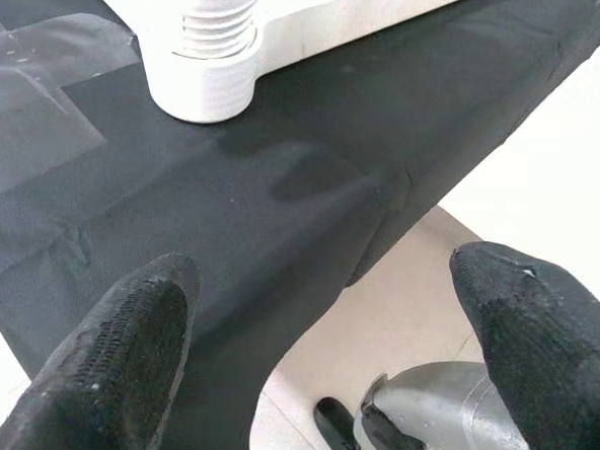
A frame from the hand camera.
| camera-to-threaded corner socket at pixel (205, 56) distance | 0.195 m. |
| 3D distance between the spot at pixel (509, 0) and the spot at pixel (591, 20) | 0.111 m. |
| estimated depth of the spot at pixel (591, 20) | 0.417 m. |
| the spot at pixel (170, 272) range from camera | 0.088 m. |
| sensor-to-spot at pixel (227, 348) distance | 0.191 m. |
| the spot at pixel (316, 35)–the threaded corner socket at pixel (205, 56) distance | 0.113 m. |
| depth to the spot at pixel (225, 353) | 0.191 m. |
